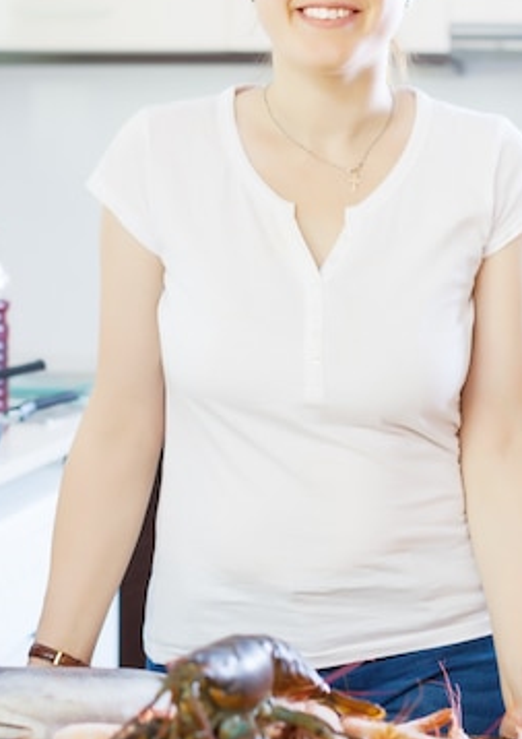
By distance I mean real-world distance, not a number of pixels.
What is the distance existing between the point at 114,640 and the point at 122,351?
5.03 feet

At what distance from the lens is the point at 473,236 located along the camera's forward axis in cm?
178

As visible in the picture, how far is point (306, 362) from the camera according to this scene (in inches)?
68.9

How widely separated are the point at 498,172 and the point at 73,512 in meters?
0.55

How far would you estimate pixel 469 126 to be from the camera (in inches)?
72.2

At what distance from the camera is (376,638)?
1730mm

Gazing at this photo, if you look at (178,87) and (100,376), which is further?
(178,87)

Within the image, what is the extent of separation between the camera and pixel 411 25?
11.1 feet

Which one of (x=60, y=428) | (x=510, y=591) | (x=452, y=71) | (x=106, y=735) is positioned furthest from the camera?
(x=452, y=71)

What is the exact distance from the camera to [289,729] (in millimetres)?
1080

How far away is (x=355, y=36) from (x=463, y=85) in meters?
2.05

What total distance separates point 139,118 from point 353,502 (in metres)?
0.48

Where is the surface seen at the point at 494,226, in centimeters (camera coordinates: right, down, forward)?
(24, -14, 178)

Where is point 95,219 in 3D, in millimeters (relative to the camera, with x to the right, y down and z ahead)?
(-359, -325, 3834)

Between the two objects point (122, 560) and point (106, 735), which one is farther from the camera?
point (122, 560)

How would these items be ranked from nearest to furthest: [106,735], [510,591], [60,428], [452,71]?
1. [106,735]
2. [510,591]
3. [60,428]
4. [452,71]

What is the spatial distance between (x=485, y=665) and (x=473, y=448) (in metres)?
0.22

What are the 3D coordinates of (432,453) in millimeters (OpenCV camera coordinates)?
(172, 84, 1779)

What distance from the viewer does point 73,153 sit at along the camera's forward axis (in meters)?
3.84

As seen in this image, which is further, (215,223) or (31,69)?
(31,69)

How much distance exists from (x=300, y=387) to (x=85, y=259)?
7.08 feet

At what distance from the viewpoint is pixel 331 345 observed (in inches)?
69.0

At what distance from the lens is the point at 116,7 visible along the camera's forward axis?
11.3 ft
